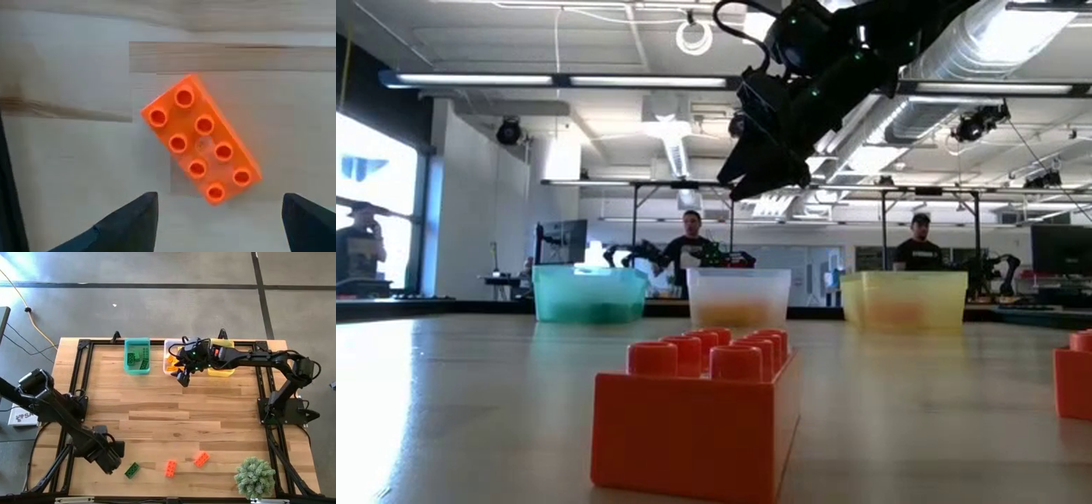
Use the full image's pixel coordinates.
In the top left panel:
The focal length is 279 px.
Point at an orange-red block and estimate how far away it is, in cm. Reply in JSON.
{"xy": [201, 150], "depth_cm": 14.3}
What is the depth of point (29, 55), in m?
0.16
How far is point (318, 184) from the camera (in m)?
0.16
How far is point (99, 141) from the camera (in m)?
0.17
